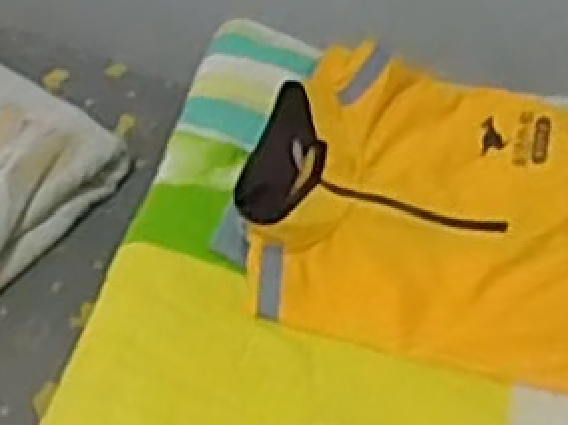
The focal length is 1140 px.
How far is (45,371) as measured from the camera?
1111mm

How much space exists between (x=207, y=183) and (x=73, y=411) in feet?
0.95

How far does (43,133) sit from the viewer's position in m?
1.22

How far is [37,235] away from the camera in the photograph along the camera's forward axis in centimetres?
120.0

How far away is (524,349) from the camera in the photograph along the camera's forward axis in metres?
1.08

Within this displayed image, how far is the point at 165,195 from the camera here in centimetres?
118.3

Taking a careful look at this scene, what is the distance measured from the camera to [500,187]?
3.804 feet

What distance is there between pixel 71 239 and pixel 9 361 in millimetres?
165

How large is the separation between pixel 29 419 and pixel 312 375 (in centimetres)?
27.6

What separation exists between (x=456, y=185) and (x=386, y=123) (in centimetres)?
9.7

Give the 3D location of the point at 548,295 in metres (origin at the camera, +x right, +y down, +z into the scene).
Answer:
(0.234, 0.072, 1.096)

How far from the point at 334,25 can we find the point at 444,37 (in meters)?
0.23

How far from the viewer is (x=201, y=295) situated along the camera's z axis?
3.529 feet

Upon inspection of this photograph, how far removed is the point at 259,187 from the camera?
110.5 cm

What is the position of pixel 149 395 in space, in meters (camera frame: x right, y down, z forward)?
(-0.118, 0.159, 1.003)

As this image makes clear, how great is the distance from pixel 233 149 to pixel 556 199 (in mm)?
318

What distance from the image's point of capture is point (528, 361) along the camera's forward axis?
107.4 cm

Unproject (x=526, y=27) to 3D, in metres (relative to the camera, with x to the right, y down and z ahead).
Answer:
(0.423, -0.331, 2.083)
